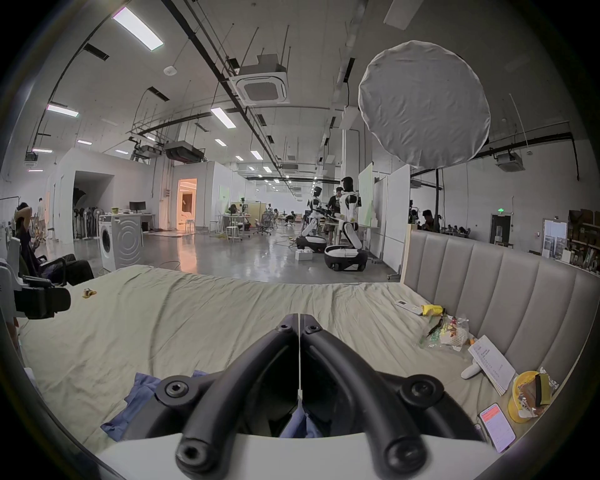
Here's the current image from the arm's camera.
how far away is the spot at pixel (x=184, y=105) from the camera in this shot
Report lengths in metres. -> roughly 3.98 m
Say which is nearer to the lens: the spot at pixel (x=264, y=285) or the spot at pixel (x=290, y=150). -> the spot at pixel (x=264, y=285)
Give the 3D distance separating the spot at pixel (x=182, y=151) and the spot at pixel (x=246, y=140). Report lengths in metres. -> roughly 2.73 m
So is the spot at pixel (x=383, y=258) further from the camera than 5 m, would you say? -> no
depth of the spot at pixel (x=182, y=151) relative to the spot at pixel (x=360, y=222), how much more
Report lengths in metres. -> roughly 1.36 m
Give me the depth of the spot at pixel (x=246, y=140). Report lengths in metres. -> roughly 6.64 m
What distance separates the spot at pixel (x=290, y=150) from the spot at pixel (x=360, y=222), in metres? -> roughly 5.34 m
